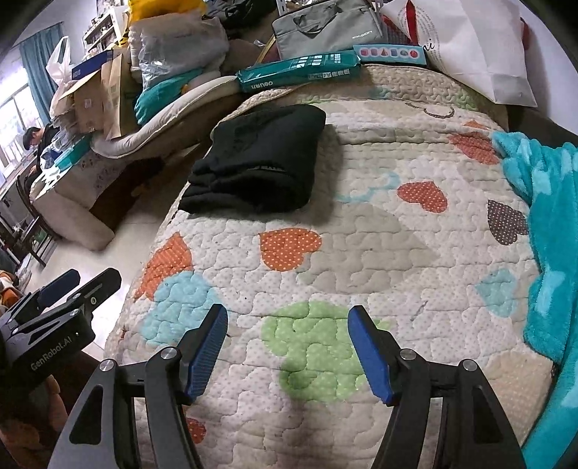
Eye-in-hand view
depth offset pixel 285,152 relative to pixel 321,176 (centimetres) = -7
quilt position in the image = 364,252
